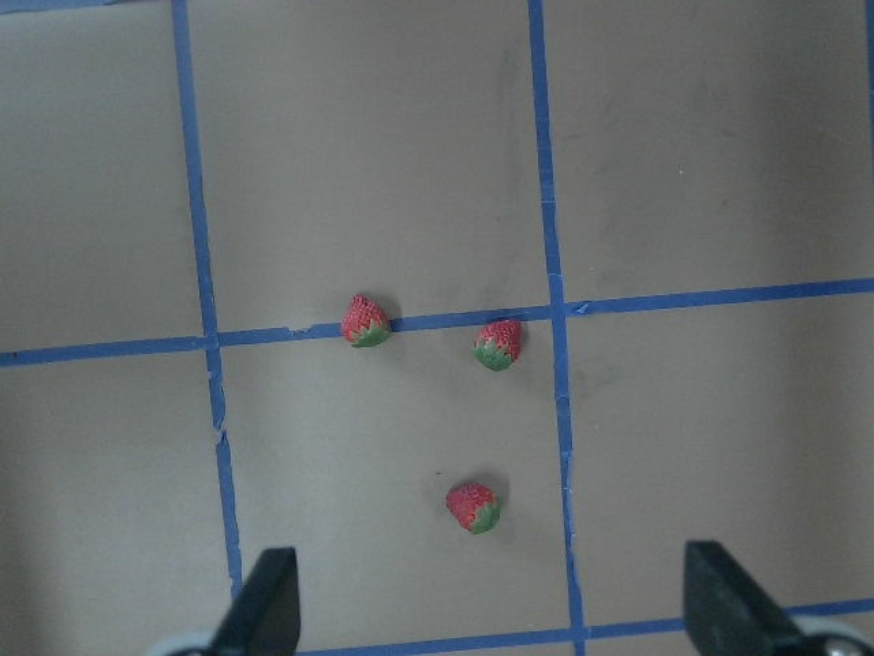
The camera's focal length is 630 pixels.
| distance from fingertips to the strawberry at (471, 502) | 279 millimeters |
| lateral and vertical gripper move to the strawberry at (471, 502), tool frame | right: 7 millimeters / down: 87 millimeters |
